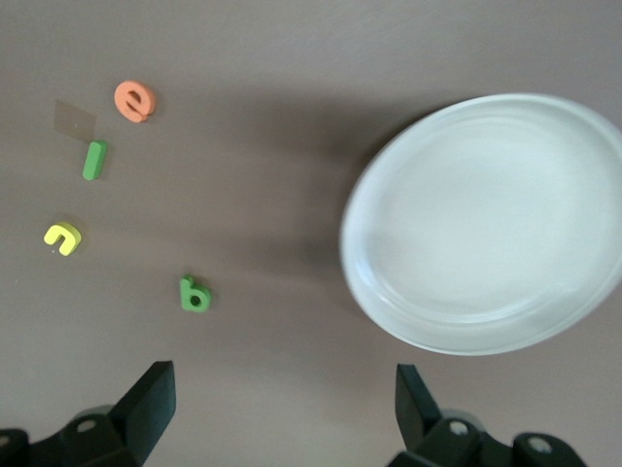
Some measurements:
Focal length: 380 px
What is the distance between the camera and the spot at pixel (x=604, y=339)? That's 315 millimeters.
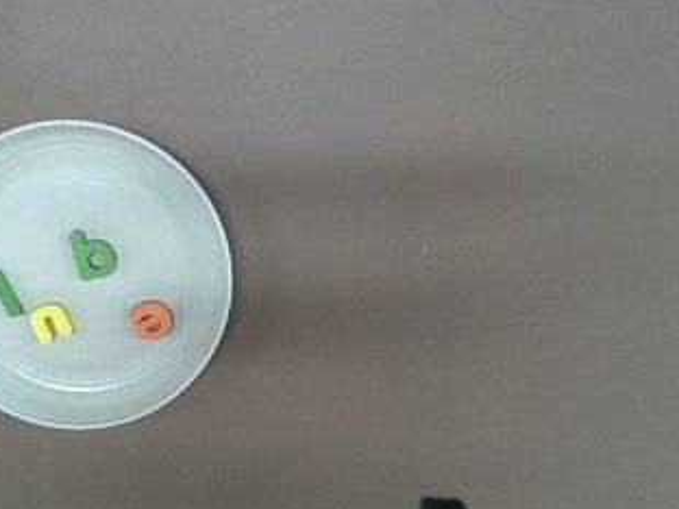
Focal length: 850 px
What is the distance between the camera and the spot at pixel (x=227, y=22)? That's 502 millimeters.
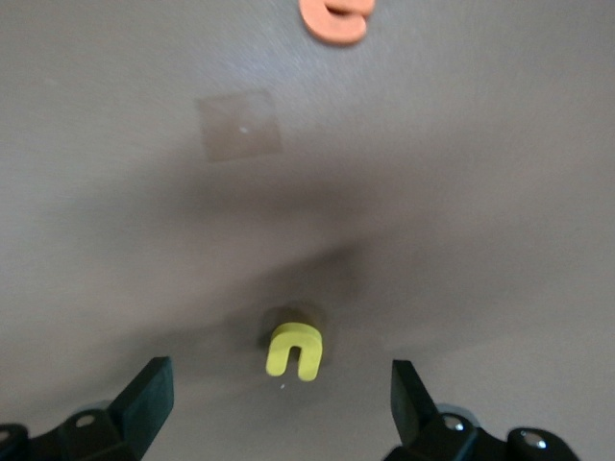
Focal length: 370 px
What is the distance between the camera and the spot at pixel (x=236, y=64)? That's 137 millimeters.
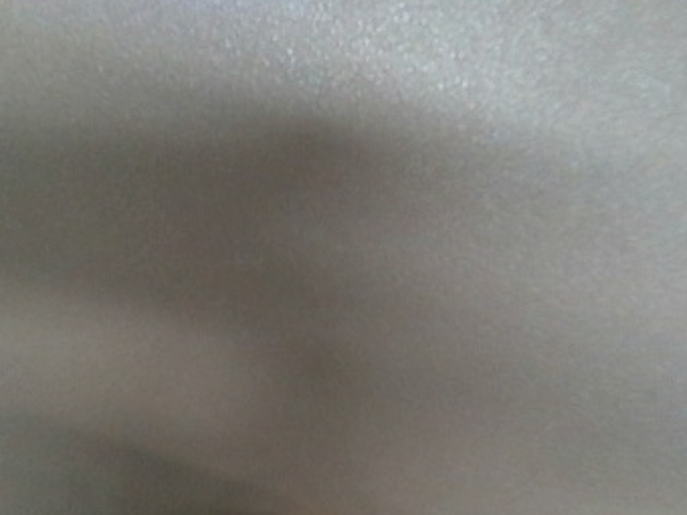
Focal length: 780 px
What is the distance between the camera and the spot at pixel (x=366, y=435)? That's 144 millimeters.
